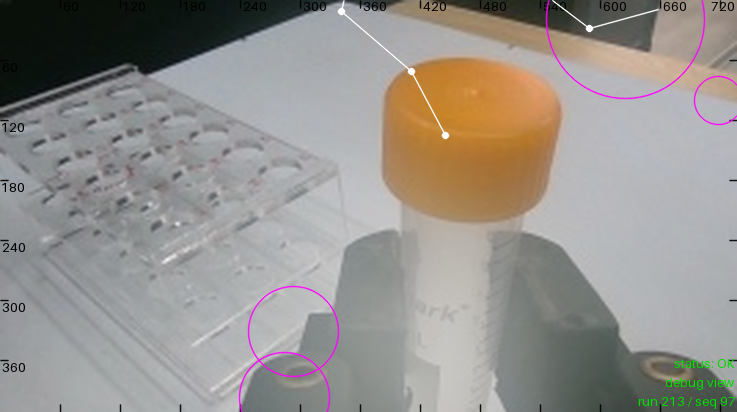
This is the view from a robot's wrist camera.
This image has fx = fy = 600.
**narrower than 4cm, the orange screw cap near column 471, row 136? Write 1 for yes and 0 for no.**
1

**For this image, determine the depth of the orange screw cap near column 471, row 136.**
6.4cm

